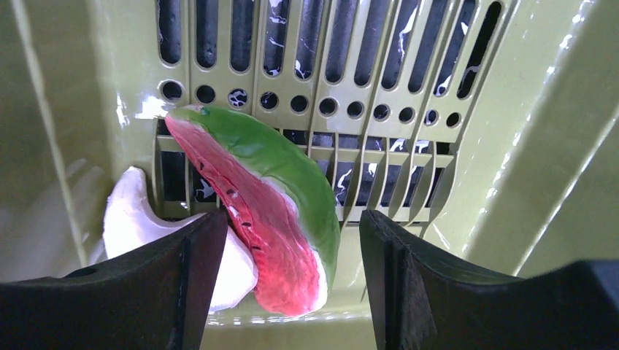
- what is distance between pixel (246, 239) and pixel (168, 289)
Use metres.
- My estimate is 0.079 m.
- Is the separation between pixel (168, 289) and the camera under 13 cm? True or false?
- True.
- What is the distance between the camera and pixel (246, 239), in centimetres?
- The camera is 16.5 cm from pixel (246, 239).
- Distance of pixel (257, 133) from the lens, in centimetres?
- About 14.1 cm.
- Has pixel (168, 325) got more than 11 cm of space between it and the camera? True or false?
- False.
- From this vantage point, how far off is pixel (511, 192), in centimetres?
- Maybe 21.2 cm.
